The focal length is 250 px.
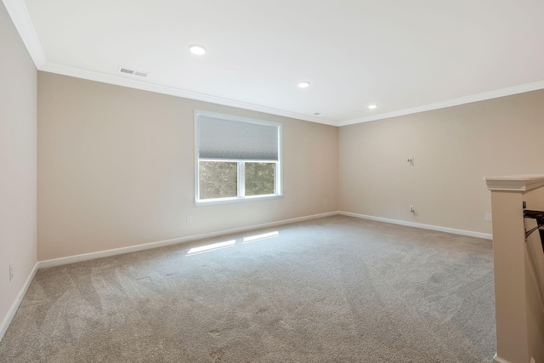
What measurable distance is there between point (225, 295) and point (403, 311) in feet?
5.11

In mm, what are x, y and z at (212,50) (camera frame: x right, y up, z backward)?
(-640, 1399, -2658)

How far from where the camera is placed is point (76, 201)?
10.5 ft

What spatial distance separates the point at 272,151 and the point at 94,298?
3.85 meters

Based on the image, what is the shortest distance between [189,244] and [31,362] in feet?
8.09

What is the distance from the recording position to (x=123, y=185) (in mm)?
3537

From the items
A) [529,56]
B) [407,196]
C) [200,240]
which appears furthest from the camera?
[407,196]

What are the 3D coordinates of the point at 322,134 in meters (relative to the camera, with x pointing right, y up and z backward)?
(1.27, 1.17, -6.25)

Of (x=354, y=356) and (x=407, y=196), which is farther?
(x=407, y=196)

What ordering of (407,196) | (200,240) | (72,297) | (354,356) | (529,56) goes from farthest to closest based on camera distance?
1. (407,196)
2. (200,240)
3. (529,56)
4. (72,297)
5. (354,356)

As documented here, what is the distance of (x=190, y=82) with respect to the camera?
11.8 feet

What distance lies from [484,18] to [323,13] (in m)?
1.37

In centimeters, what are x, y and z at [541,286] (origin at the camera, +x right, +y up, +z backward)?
(171, -66, -158)

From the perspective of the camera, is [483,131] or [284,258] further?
[483,131]

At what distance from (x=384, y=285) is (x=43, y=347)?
9.27 ft

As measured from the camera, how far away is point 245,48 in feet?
8.59

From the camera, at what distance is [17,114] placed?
2217 millimetres

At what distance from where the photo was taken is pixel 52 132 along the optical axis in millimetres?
3041

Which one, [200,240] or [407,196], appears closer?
[200,240]

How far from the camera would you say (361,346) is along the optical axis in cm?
165

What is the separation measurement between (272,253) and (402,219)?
333 centimetres

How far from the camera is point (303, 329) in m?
1.84

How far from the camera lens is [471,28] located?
224 cm
